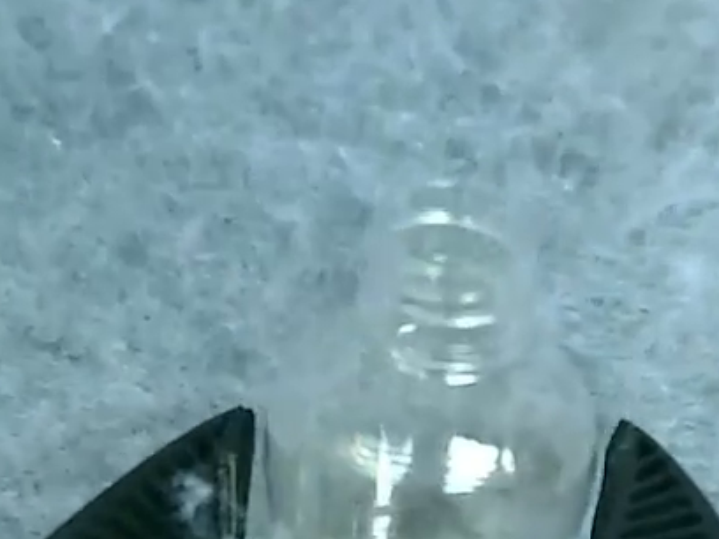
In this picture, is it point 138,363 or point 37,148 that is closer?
point 37,148

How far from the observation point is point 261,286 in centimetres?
11.5

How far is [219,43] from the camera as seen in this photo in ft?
0.312

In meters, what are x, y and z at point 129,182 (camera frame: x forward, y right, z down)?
(0.107, -0.031, -0.012)

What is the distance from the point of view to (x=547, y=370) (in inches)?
4.46

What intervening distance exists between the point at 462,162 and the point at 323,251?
23mm

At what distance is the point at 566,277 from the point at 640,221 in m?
0.012

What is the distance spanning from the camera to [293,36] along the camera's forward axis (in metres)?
0.094

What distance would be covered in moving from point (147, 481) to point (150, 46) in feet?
0.182

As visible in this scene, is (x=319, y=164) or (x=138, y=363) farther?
(x=138, y=363)

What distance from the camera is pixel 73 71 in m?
0.099

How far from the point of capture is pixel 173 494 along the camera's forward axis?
103 millimetres

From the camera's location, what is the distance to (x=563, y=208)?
10.3 cm

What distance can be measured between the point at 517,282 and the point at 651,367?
0.079ft

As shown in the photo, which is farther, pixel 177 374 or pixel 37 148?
pixel 177 374

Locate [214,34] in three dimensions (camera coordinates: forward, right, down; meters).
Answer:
(0.094, -0.017, -0.028)

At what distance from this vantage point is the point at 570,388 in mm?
115

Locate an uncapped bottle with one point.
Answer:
(436, 524)
